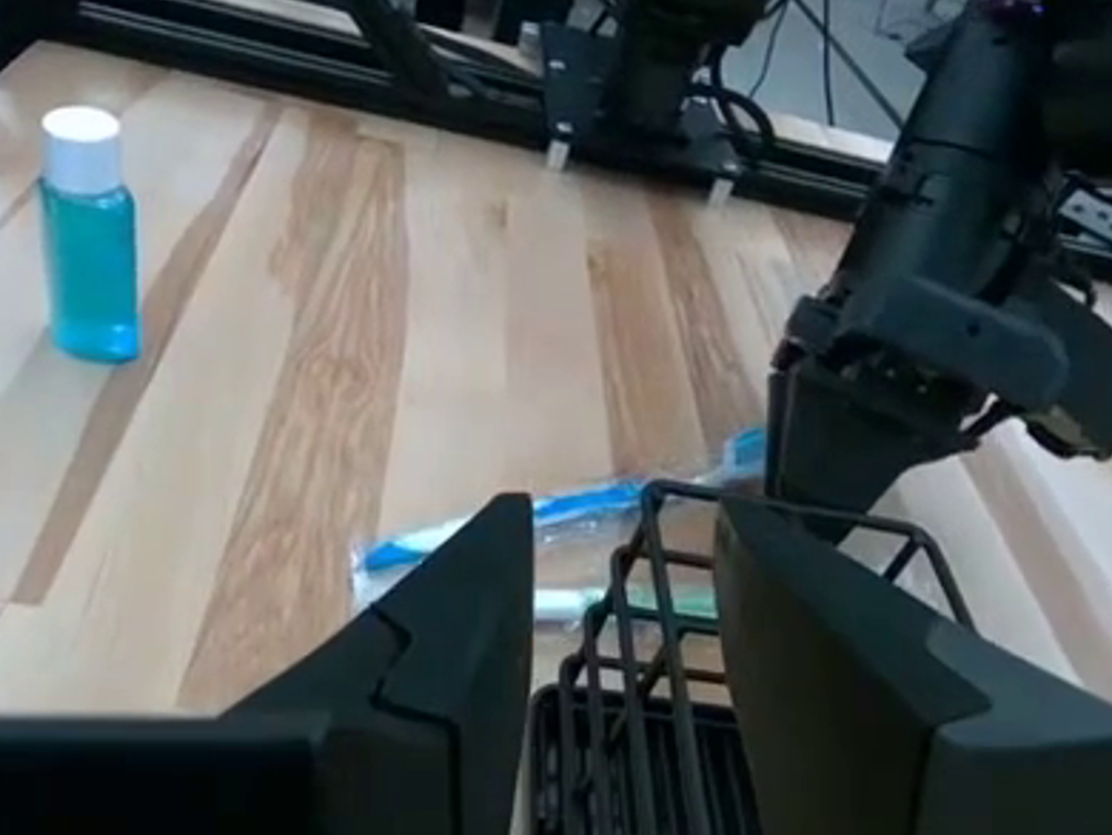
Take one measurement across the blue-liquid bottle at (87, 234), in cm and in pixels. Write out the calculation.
Physical span ≈ 2.9 cm
Opposite edges: (45, 236), (136, 233)
Span in pixels = sqrt((136 - 45)^2 + (236 - 233)^2) = 91 px
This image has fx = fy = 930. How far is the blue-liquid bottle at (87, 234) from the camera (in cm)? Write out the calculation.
Depth = focal length * physical span / span in pixels = 930 * 2.9 / 91 = 29.6 cm
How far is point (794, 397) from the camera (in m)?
0.304
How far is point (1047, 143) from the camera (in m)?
0.294
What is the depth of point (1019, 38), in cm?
30.3
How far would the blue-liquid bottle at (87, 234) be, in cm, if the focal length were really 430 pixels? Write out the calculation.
Depth = focal length * physical span / span in pixels = 430 * 2.9 / 91 = 13.7 cm
